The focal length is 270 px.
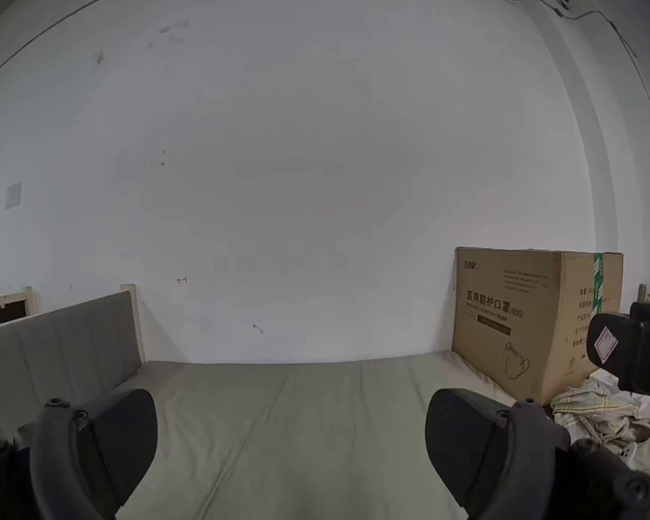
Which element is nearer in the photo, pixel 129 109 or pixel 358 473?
pixel 358 473

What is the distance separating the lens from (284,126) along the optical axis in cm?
106.7

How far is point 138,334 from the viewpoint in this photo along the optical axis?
1.005 meters

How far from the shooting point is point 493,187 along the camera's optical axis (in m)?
1.170

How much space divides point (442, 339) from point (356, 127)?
106.3cm

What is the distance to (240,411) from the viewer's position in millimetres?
712

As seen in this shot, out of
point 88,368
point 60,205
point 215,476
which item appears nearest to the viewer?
point 215,476

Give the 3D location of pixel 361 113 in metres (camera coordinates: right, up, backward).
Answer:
(0.182, 0.664, -1.095)

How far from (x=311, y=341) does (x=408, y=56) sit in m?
1.513

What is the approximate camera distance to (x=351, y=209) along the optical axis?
3.650 ft

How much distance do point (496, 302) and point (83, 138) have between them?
2.140 meters

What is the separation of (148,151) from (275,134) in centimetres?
61.9

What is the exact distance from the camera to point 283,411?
73.6 cm

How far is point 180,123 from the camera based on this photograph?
101.5 centimetres

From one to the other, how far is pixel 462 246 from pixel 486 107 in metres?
0.804

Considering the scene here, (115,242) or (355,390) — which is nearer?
(355,390)

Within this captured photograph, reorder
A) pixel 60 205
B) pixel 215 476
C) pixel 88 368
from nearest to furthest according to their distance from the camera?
1. pixel 215 476
2. pixel 88 368
3. pixel 60 205

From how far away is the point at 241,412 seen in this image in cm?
71.2

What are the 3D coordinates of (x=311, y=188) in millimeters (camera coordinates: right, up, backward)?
(-54, 302, -1092)

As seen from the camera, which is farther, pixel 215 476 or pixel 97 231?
pixel 97 231

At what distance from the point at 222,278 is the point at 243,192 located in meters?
0.382

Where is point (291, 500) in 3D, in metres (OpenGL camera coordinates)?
(-0.050, -0.486, -0.388)

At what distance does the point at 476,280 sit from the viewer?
103.4 cm
